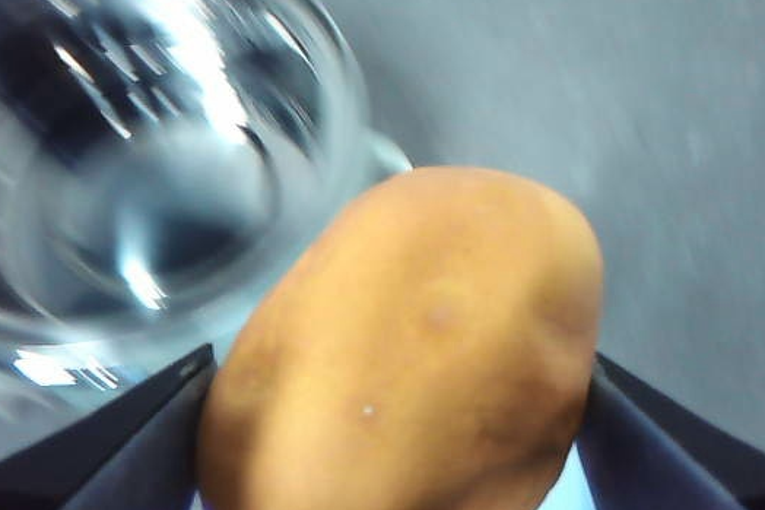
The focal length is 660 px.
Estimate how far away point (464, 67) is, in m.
0.483
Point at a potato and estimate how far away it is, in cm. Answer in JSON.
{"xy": [402, 386], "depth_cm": 8.8}
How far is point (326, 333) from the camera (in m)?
0.095
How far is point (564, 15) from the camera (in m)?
0.502
